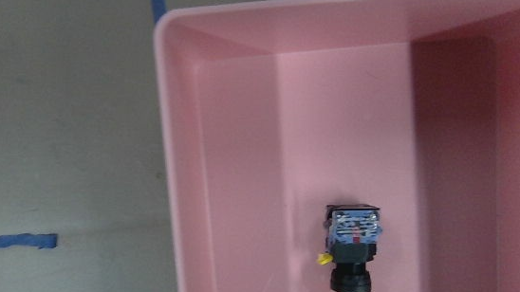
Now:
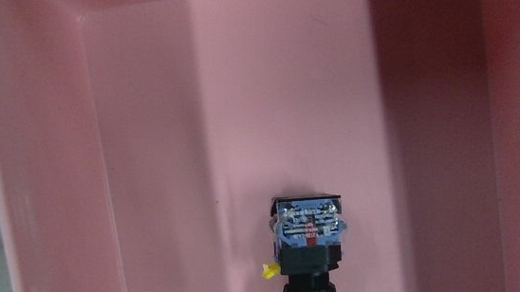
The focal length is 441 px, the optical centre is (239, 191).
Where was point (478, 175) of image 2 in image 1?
[484, 197]
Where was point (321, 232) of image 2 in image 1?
[363, 234]
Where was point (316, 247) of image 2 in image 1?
[359, 244]
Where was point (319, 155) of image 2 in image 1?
[364, 175]
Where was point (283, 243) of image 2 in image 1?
[335, 240]
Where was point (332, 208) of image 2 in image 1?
[373, 216]
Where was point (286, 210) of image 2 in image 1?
[339, 217]
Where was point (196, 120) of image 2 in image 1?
[275, 145]
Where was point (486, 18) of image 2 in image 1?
[499, 79]
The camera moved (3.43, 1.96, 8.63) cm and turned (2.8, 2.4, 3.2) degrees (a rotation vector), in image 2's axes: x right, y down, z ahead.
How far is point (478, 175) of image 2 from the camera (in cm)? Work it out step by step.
Same point in image 1: (484, 197)
Lens distortion: small
Corrected for the turn = (484, 197) rotated by (-2.8, -2.4, -3.2) degrees = (461, 205)
Disparity in y = 205 − 175 = 30 px
Pixels from centre = 205 − 191 = 14 px
Depth = (focal length × move down − pixels from centre × move ahead) ÷ disparity = (441 × 1.96 − 14 × 8.63) ÷ 30 = (864.36 − 120.82) ÷ 30 = 743.54 ÷ 30 = 24.8 cm
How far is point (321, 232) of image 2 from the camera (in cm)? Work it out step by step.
Same point in image 1: (363, 234)
Lens distortion: small
Corrected for the turn = (363, 234) rotated by (-2.8, -2.4, -3.2) degrees = (347, 249)
Disparity in x = 347 − 321 = 26 px
Pixels from centre = 347 − 239 = 108 px
Depth = (focal length × move right − pixels from centre × move ahead) ÷ disparity = (441 × 3.43 − 108 × 8.63) ÷ 26 = (1512.63 − 932.04) ÷ 26 = 580.59 ÷ 26 = 22.3 cm
